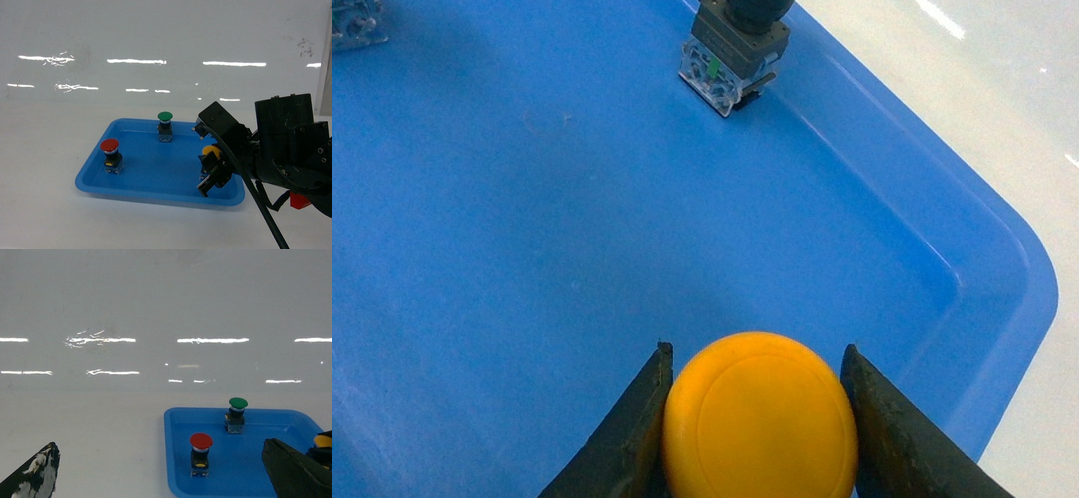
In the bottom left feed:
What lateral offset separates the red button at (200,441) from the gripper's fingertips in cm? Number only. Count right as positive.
+9.2
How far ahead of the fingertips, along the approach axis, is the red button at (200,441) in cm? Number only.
24.1
